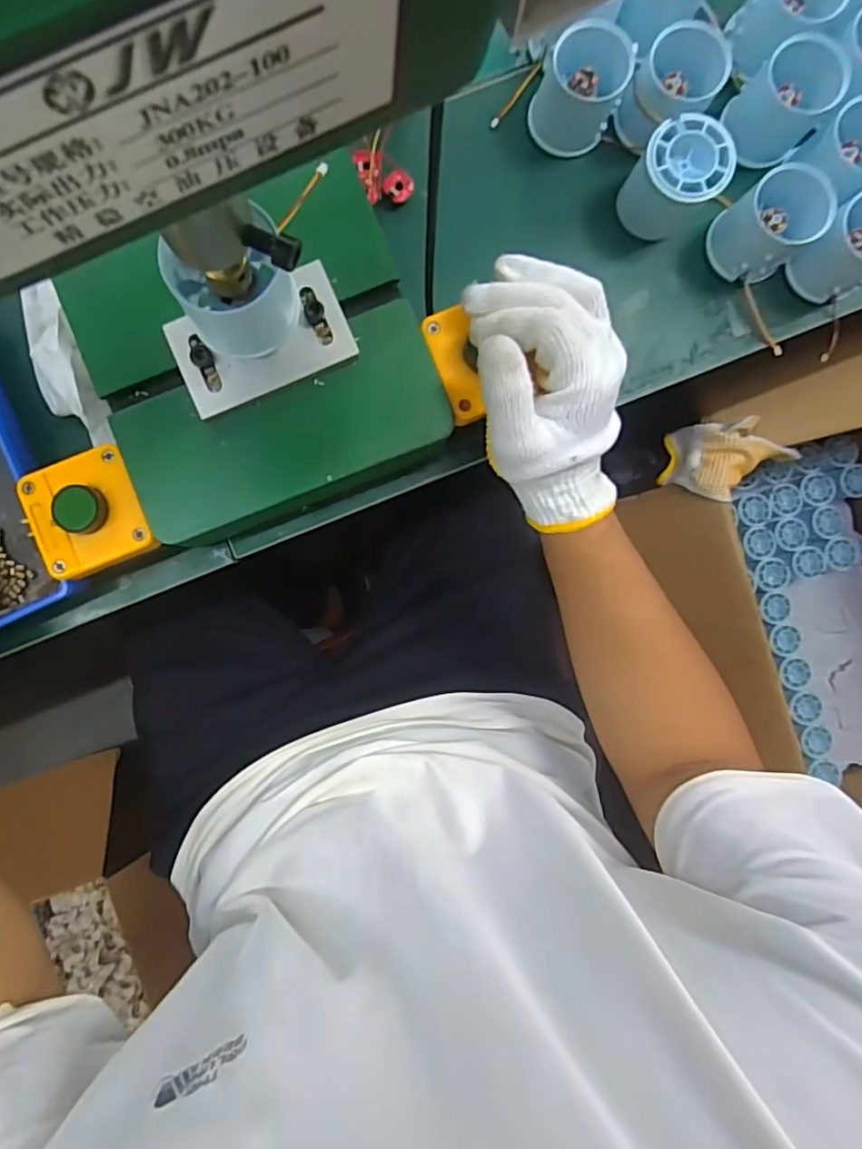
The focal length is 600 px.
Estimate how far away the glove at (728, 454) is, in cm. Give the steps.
Endpoints: (659, 476), (800, 455)
Physical span ≈ 17.4 cm
Span in pixels = √((800 - 659)² + (476 - 455)²) = 143 px
Distance from the camera = focal length × physical span / span in pixels = 600 × 17.4 / 143 = 73.0 cm
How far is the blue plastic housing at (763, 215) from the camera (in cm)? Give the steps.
Endpoints: (711, 268), (829, 179)
Physical span ≈ 9.9 cm
Span in pixels = √((829 - 711)² + (268 - 179)²) = 148 px
Distance from the camera = focal length × physical span / span in pixels = 600 × 9.9 / 148 = 40.1 cm
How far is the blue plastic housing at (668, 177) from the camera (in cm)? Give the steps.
Endpoints: (713, 118), (641, 240)
Physical span ≈ 9.5 cm
Span in pixels = √((713 - 641)² + (240 - 118)²) = 142 px
Distance from the camera = focal length × physical span / span in pixels = 600 × 9.5 / 142 = 40.1 cm
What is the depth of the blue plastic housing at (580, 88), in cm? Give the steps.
Endpoints: (613, 22), (547, 154)
Physical span ≈ 9.9 cm
Span in pixels = √((613 - 547)² + (154 - 22)²) = 148 px
Distance from the camera = focal length × physical span / span in pixels = 600 × 9.9 / 148 = 40.1 cm
